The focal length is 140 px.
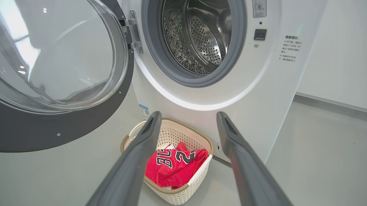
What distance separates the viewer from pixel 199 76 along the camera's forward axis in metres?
0.447

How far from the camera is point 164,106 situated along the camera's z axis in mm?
574

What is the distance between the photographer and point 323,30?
631 mm

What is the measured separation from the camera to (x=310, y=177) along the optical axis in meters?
0.492

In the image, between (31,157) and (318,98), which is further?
(318,98)

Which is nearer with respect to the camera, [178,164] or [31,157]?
[178,164]

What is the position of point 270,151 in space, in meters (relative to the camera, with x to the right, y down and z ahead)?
(0.251, 0.108, 0.406)

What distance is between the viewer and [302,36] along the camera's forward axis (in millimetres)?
242

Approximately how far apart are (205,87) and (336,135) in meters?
0.704

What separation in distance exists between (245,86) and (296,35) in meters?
0.143

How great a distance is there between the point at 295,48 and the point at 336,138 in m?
0.663

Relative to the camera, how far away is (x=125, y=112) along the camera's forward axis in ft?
3.041

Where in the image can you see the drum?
[198, 37]

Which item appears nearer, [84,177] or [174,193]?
[174,193]

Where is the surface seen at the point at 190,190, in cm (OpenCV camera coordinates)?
(2.0, 22.3, 41.1)

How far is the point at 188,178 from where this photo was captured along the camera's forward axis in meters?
0.460

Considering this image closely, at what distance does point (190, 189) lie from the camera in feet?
1.337

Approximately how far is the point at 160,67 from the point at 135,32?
13.9 centimetres
